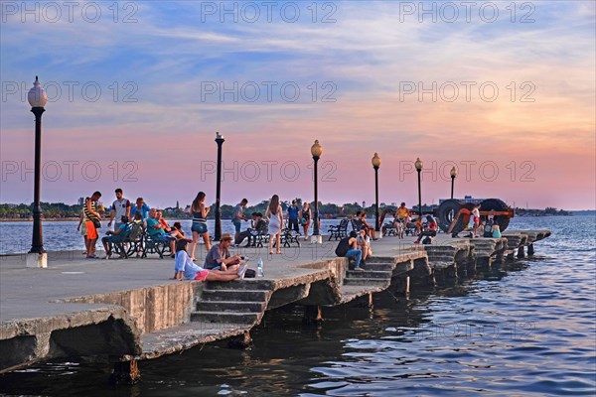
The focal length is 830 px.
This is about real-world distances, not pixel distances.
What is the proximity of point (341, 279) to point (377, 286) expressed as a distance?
3.16 ft

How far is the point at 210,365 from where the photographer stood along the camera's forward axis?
45.1 feet

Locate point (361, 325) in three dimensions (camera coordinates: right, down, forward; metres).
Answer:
(1.51, 3.03, 19.84)

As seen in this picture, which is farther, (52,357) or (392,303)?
(392,303)

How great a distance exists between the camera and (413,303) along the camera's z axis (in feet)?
83.5

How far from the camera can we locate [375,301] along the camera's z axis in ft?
80.6

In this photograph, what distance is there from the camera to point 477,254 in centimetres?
3772

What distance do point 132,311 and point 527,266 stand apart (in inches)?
1423

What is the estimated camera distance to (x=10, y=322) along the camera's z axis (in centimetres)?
892

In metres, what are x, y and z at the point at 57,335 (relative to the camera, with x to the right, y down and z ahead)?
(-3.04, 1.74, 10.47)

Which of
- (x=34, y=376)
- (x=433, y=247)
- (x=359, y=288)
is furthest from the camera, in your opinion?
(x=433, y=247)

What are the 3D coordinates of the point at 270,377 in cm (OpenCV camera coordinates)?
(-44, 287, 1327)

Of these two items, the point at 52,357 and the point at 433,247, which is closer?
the point at 52,357

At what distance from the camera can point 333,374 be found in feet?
46.0

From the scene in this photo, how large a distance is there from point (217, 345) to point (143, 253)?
636 cm

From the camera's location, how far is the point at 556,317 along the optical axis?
74.6 feet

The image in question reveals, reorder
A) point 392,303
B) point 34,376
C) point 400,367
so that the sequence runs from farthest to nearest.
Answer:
1. point 392,303
2. point 400,367
3. point 34,376

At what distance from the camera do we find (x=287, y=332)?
1791 cm

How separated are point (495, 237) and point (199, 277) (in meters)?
29.5

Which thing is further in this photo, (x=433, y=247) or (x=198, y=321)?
(x=433, y=247)

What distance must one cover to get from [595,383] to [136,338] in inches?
317

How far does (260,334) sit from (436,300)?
10851 millimetres

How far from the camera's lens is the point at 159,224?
20.7m
